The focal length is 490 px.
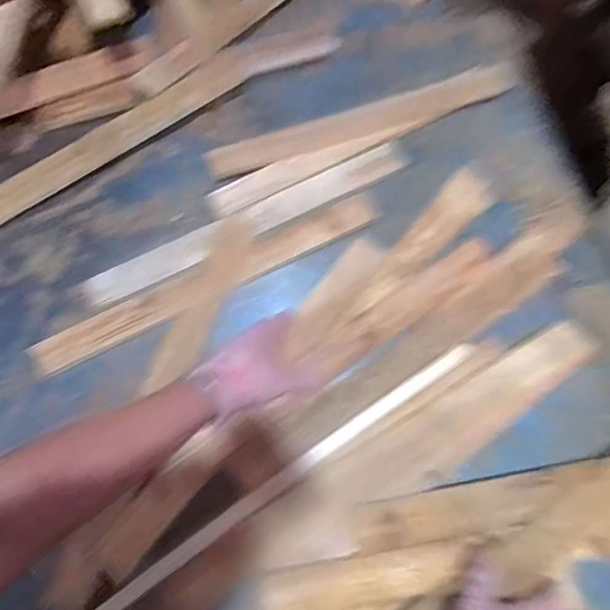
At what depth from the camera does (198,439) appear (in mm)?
559

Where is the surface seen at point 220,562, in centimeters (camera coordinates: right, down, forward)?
(-9.7, 29.5, 56.0)

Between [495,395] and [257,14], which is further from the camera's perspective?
[257,14]

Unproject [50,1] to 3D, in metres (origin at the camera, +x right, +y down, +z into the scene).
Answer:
(-0.405, -0.482, 0.777)

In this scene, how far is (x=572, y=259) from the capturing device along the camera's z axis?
696 millimetres

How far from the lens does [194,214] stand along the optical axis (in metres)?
0.744

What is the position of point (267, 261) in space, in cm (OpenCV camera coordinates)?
(-5.3, -6.3, 69.5)

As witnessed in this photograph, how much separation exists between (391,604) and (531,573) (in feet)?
0.502

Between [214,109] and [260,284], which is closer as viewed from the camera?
[260,284]

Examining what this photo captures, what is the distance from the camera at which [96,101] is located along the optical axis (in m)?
0.824

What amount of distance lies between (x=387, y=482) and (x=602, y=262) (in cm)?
45.0

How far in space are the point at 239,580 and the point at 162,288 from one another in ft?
1.240

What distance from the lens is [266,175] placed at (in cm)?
74.9

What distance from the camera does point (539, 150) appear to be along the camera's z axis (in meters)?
0.780

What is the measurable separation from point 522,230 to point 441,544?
453 millimetres

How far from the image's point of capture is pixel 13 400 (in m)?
0.640

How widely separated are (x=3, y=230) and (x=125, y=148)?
22.3cm

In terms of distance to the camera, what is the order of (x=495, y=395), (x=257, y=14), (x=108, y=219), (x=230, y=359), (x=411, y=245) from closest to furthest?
(x=230, y=359)
(x=495, y=395)
(x=411, y=245)
(x=108, y=219)
(x=257, y=14)

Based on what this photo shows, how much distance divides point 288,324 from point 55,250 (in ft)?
1.262

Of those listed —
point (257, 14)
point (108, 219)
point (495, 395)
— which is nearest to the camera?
point (495, 395)

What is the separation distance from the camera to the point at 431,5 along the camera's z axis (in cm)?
90.6

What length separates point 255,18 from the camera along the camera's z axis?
879mm

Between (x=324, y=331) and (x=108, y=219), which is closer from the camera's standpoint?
(x=324, y=331)
